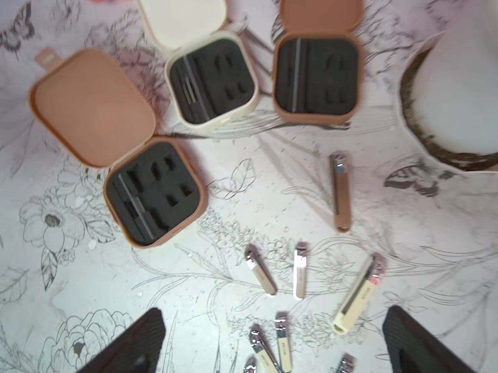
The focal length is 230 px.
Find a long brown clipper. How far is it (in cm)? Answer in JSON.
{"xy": [340, 190], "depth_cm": 26.7}
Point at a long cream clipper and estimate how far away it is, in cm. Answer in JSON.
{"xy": [358, 290], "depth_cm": 24.2}
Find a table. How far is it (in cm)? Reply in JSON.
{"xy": [61, 274], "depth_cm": 28.7}
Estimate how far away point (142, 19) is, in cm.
33.0
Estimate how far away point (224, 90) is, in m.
0.289
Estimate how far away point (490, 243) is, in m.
0.250
